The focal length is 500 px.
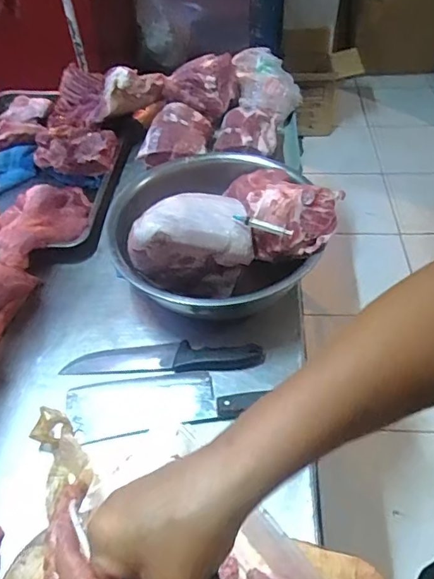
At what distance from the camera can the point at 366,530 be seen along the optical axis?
1249 millimetres

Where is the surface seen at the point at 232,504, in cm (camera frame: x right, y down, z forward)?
(0.8, 11.5, 28.2)

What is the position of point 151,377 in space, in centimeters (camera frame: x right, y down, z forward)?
(-10.2, 13.5, 79.8)

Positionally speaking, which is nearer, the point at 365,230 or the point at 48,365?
the point at 48,365

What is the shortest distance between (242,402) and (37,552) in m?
0.317

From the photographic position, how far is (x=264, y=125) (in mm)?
1084

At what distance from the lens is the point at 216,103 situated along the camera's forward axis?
3.838 ft

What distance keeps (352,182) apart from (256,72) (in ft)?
3.067

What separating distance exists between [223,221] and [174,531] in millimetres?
524

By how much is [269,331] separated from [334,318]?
87.2cm

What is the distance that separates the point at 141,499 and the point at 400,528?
116.2cm

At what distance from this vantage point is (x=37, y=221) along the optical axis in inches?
38.81

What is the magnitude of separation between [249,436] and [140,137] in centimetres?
105.2

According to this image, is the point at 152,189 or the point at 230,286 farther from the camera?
the point at 152,189

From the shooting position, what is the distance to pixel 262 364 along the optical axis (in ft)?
2.597

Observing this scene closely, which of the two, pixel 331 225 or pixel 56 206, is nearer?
pixel 331 225

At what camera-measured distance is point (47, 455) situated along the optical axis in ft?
2.387

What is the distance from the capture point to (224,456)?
0.295m

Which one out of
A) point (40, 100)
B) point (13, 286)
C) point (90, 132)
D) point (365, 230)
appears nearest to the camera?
point (13, 286)

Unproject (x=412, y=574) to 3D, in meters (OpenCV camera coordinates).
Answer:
(0.443, 0.639, 1.190)

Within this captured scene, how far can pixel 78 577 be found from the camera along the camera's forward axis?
0.297 meters

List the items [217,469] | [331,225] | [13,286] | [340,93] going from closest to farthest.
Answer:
[217,469]
[331,225]
[13,286]
[340,93]

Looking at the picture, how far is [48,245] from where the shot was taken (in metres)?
0.938
